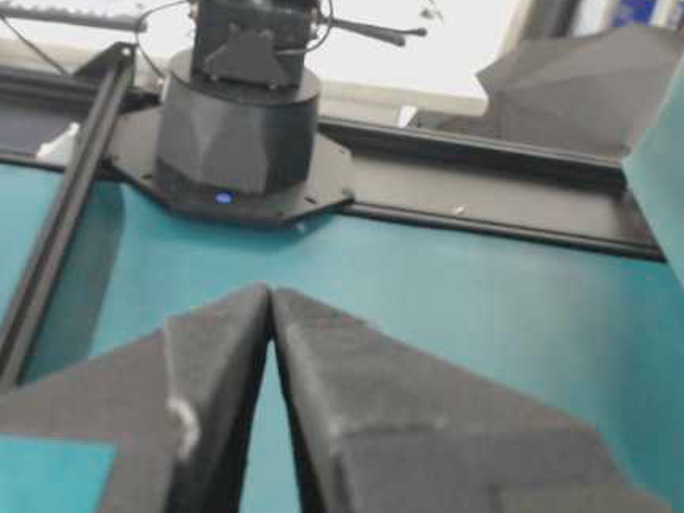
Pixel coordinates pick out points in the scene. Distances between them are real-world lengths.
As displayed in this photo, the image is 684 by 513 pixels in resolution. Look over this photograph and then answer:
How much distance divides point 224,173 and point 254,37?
10.8cm

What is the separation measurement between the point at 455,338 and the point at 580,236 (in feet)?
0.733

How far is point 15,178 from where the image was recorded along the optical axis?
0.773 m

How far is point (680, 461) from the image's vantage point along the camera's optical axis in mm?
642

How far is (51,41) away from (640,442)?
2.852 ft

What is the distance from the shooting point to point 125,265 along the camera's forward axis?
700 millimetres

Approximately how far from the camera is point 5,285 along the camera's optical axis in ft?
2.142

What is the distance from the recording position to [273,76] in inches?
31.39

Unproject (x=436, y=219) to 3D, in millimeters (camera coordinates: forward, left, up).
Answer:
(854, -77, 31)

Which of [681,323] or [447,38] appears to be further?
[447,38]

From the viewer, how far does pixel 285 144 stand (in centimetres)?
81.1

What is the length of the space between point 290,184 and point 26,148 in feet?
0.723

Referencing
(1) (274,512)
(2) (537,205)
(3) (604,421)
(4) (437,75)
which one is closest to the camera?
(1) (274,512)

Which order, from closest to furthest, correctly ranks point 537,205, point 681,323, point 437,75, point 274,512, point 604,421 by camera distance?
point 274,512, point 604,421, point 681,323, point 537,205, point 437,75

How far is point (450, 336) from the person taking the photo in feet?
2.330

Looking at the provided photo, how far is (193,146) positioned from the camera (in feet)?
2.634

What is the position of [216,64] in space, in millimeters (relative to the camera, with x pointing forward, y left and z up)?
(787, 97, 148)

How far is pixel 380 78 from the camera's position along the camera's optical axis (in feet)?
4.667

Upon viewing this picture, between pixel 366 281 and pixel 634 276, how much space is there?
0.235 meters

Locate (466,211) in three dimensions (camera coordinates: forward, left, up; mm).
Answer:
(895, -107, 39)

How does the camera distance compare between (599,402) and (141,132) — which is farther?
(141,132)

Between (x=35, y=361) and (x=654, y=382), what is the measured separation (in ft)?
1.346

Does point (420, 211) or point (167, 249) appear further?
point (420, 211)
